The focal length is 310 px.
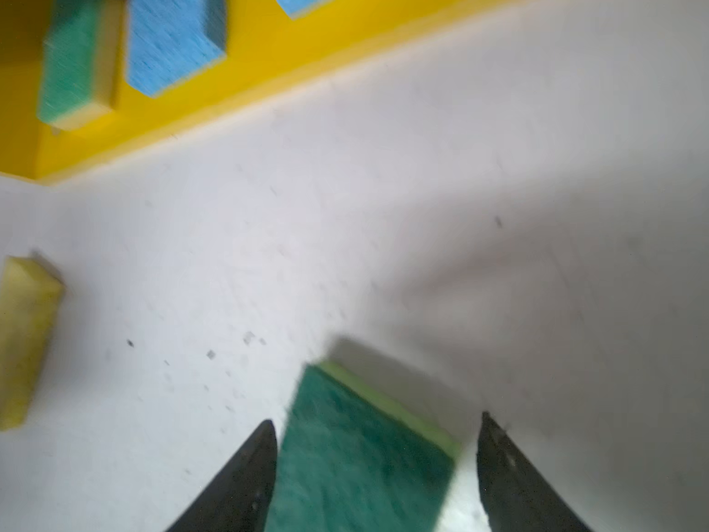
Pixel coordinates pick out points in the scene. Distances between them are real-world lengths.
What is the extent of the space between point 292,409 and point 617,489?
0.117m

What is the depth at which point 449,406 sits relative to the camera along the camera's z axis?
12.2 centimetres

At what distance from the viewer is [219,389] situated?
18.5 centimetres

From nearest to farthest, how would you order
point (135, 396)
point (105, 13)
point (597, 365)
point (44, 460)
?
point (597, 365), point (135, 396), point (105, 13), point (44, 460)

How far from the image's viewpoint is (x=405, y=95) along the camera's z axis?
0.143 meters

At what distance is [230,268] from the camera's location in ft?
0.620

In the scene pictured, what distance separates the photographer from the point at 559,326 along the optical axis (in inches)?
4.15

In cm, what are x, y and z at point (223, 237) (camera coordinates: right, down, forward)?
(-7.9, -1.6, 19.5)

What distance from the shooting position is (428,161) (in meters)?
0.135

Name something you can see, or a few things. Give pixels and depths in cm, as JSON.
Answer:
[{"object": "dark green sponge", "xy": [363, 454], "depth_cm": 11.8}]

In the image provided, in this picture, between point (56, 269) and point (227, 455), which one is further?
point (56, 269)

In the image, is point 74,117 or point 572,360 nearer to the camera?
point 572,360

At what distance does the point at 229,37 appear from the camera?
0.191 meters

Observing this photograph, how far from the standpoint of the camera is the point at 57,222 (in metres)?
0.306

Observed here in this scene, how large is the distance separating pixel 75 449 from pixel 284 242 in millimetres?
235

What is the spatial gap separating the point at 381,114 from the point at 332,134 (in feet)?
0.092

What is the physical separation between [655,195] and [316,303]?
5.52 inches

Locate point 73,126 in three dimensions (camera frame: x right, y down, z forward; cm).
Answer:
(-22.7, -10.7, 26.7)
